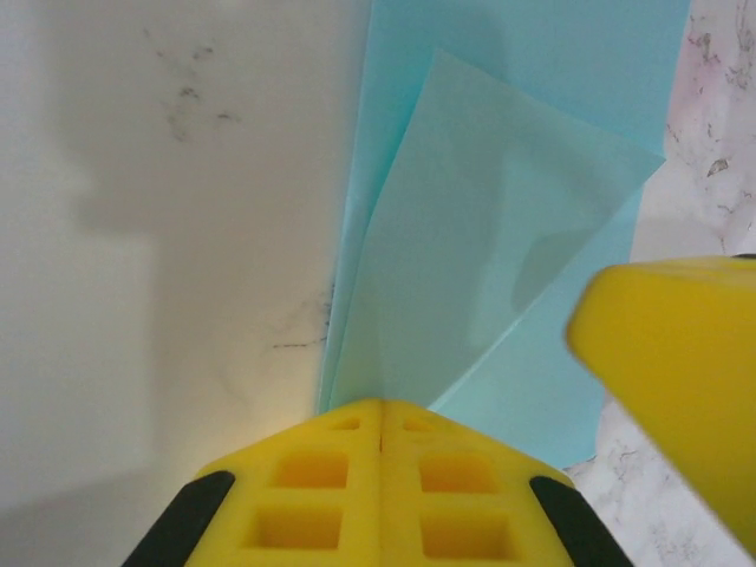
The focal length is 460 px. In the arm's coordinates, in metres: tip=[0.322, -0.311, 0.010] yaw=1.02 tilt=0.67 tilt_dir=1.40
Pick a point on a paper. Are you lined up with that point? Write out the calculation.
Paper: pixel (502, 183)
Where the gripper would land if lowered straight down: (381, 425)
Gap right in the image ≈ 0.030 m
Gap up in the image ≈ 0.047 m
Image right, in the arm's axes = (cos(yaw), sin(yaw)) = (cos(1.02), sin(1.02)) = (0.523, 0.852)
Image up, in the arm's axes = (-sin(yaw), cos(yaw)) = (-0.852, 0.523)
Move = gap right × image right + gap up × image up = 0.030 × (0.523, 0.852) + 0.047 × (-0.852, 0.523) = (-0.024, 0.050) m
Goal = tip + move = (0.322, -0.311) + (-0.024, 0.050) = (0.298, -0.261) m
Distance to move = √((-0.024)² + 0.050²) = 0.055 m
Lined up (within 0.02 m)? 0.055 ≥ 0.02, so no
